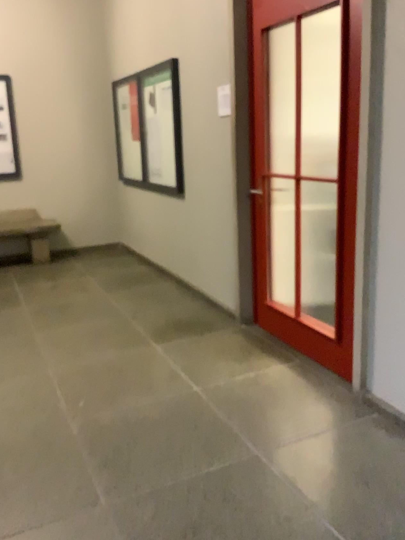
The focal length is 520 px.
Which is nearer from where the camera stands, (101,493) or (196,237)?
(101,493)

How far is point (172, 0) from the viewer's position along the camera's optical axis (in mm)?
4328

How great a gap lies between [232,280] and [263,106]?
4.27 ft

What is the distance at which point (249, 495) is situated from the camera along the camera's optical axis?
6.77 feet

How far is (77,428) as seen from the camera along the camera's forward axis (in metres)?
2.59

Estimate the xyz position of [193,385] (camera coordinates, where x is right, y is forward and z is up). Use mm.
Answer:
(-49, 2982, -653)

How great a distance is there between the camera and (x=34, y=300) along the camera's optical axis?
15.2 feet

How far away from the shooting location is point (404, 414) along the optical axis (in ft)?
7.92

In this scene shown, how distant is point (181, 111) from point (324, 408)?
113 inches

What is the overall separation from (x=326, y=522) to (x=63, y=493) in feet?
3.39

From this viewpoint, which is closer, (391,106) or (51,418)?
(391,106)

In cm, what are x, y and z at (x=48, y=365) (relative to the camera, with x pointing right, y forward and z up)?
(-97, 331, -60)

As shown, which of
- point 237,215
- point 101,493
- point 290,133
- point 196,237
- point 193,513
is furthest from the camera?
point 196,237

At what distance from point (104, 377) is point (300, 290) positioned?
1717 mm

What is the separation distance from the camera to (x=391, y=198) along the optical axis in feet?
7.60

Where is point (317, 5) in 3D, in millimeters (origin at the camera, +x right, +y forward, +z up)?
(601, 2655, 1388)

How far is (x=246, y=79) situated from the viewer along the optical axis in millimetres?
3428

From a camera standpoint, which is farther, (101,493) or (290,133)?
(290,133)

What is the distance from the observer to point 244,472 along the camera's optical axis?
221cm

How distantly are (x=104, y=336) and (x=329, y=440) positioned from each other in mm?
1885

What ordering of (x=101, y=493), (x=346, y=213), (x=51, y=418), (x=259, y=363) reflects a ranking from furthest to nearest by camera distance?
(x=259, y=363), (x=51, y=418), (x=346, y=213), (x=101, y=493)

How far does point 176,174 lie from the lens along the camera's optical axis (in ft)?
15.4

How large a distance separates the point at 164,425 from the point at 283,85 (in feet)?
6.69
